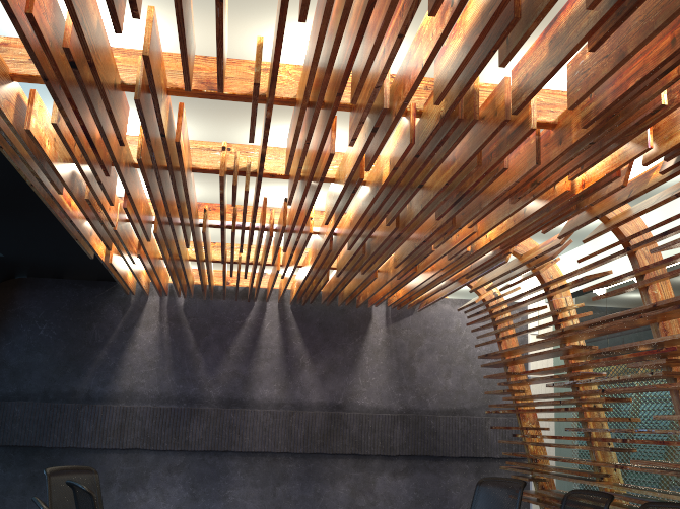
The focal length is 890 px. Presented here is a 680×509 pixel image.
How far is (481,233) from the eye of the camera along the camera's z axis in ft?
20.4

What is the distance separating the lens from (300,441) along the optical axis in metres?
10.1

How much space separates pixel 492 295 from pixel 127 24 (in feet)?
17.7

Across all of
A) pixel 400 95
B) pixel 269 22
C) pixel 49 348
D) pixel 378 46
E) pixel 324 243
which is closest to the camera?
pixel 378 46

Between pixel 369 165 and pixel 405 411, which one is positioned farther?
pixel 405 411

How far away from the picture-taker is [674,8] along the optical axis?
108 inches

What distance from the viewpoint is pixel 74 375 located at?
393 inches

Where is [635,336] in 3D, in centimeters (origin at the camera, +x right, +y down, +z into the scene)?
(280, 77, 839)

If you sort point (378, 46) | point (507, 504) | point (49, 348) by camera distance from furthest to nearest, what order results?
point (49, 348) → point (507, 504) → point (378, 46)

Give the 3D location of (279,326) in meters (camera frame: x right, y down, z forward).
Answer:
(-0.68, 0.81, 10.34)

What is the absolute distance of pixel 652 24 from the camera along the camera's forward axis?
2.89 metres

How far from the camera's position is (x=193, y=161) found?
5.49 m

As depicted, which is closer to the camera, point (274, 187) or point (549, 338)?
point (549, 338)

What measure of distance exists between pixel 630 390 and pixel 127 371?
19.6 feet

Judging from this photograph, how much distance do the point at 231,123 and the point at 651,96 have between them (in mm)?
3279

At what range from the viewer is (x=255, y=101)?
3.74 m

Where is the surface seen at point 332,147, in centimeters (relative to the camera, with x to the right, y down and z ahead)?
(-4, -54, 446)

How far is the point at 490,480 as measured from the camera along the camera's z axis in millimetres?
7566

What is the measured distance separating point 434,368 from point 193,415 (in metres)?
2.76

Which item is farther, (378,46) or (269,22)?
(269,22)

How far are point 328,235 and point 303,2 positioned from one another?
366 centimetres

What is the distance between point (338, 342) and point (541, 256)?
4.20 metres

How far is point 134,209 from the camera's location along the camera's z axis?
5856 mm
